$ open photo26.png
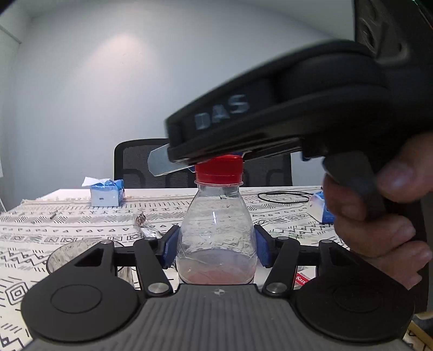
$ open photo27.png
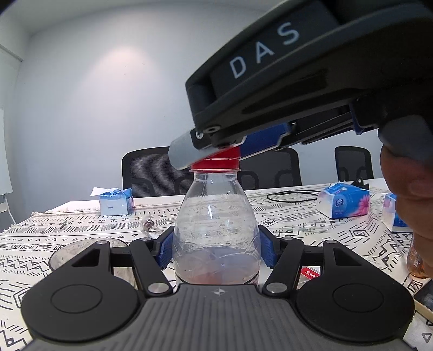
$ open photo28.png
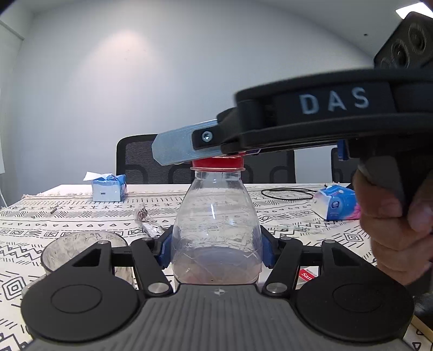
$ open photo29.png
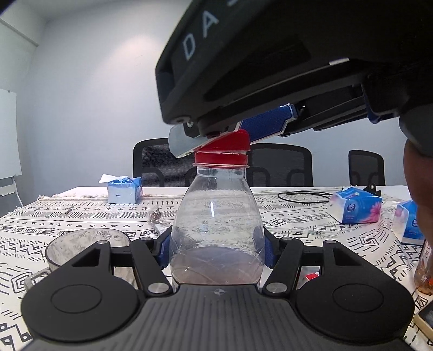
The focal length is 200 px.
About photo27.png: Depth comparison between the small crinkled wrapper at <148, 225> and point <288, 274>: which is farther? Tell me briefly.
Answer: The small crinkled wrapper at <148, 225>, I'd say.
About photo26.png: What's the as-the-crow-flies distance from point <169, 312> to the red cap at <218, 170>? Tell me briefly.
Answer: 79 mm or so.
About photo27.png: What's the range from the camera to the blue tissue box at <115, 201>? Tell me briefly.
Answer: Close to 596 mm.
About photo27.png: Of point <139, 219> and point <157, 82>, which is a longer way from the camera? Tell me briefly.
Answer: Point <157, 82> is the farther one.
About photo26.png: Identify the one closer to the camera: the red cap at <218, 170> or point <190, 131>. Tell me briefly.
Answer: Going with point <190, 131>.
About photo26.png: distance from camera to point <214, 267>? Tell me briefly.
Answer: Around 110 mm.
